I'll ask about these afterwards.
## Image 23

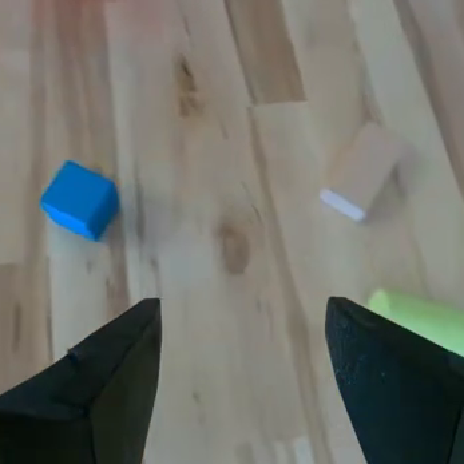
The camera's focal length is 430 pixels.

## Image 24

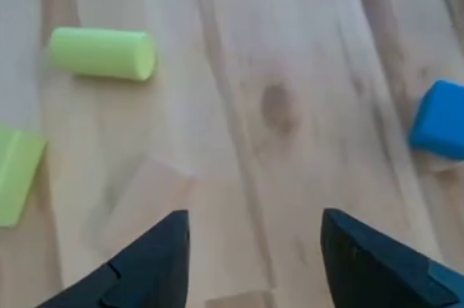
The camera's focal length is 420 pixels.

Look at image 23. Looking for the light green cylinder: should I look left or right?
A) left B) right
B)
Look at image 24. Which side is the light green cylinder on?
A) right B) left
B)
